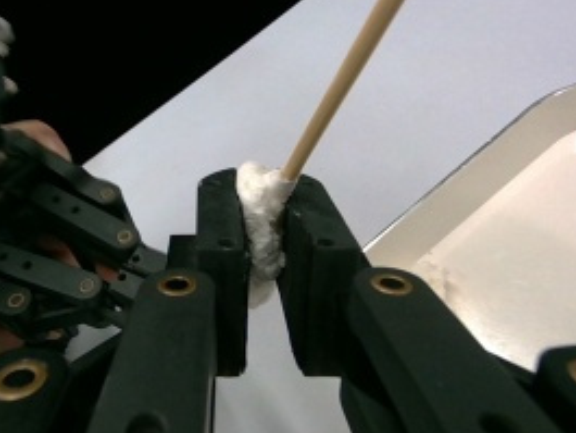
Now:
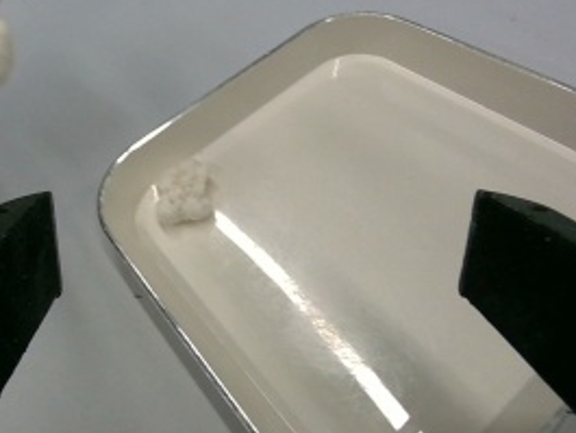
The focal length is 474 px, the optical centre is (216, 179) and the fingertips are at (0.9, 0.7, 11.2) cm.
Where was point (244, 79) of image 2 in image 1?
[469, 170]
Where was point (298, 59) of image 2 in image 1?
[529, 140]
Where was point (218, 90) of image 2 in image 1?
[443, 184]
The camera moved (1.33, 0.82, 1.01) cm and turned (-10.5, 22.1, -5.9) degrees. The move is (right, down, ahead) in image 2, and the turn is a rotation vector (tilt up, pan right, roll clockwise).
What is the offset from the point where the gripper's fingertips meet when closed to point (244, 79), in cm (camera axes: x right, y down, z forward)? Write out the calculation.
Same point in image 1: (469, 170)
Lens distortion: small
Without the rotation = (469, 170) rotated by (10.5, -22.1, 5.9) degrees = (272, 102)
Shift in x = 272 - 244 = 28 px
Pixels from centre = 272 - 216 = 56 px
Depth = (focal length · move right - pixels from centre · move ahead) / shift = (474 · 1.33 - 56 · 1.01) / 28 = (630.42 - 56.56) / 28 = 573.86 / 28 = 20.5 cm
Right of the camera = (x - centre x) · depth / focal length = (244 - 216) · 20.5 / 474 = 1.2 cm
Down from the camera = (y - centre y) · depth / focal length = (79 - 179) · 20.5 / 474 = -4.3 cm
From the fingertips = (right, down, depth) - fingertips = (1.2, -4.3, 20.5) - (0.9, 0.7, 11.2) = (0.3, -5.0, 9.3) cm
Would the fingertips close on that exact spot? no
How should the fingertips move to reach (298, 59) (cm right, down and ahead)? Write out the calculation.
Same point in image 1: (529, 140)
Lens distortion: small, but the shift is too small to rely on once the turn is undone
Estimated depth ≈ 21.0 cm
Right of the camera = (x - centre x) · depth / focal length = (298 - 216) · 21.0 / 474 = 3.6 cm
Down from the camera = (y - centre y) · depth / focal length = (59 - 179) · 21.0 / 474 = -5.3 cm
From the fingertips = (right, down, depth) - fingertips = (3.6, -5.3, 21.0) - (0.9, 0.7, 11.2) = (2.7, -6.0, 9.8) cm
Would the fingertips close on that exact spot? no
